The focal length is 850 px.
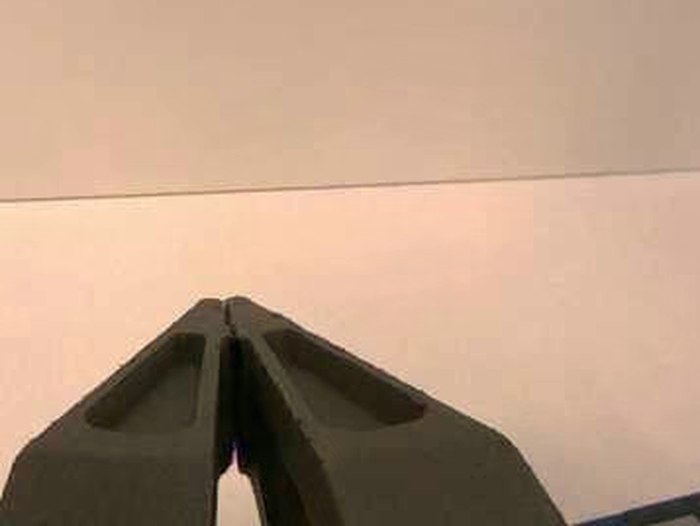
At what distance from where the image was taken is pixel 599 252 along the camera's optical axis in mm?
804

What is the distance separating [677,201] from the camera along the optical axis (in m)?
0.884

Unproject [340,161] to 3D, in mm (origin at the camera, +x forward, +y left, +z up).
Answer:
(787, 11, 93)

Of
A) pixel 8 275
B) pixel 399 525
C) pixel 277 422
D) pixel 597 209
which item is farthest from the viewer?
pixel 597 209

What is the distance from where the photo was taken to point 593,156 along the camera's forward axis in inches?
34.50

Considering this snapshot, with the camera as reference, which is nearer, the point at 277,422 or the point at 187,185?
the point at 277,422

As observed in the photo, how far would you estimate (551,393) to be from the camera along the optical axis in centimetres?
67.0

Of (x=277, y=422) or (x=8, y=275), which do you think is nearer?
(x=277, y=422)

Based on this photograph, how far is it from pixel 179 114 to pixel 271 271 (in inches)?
6.02

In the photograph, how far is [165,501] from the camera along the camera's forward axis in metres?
0.076

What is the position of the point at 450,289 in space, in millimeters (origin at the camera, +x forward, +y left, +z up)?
(729, -77, -20)

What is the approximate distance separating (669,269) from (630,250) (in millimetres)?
34

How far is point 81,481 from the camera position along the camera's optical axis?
0.078m

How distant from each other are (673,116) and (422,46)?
11.12 inches

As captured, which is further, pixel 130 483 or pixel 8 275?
pixel 8 275

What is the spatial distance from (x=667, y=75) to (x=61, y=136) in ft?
1.807

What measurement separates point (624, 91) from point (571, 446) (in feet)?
1.170

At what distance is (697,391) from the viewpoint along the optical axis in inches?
27.70

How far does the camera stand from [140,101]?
2.232 ft

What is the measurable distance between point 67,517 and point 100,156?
668mm

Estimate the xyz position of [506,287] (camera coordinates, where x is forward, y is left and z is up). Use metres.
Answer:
(0.746, -0.124, -0.018)

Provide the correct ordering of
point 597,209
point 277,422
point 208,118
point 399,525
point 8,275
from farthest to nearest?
point 597,209
point 208,118
point 8,275
point 277,422
point 399,525

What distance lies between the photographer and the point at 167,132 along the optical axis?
70.8cm
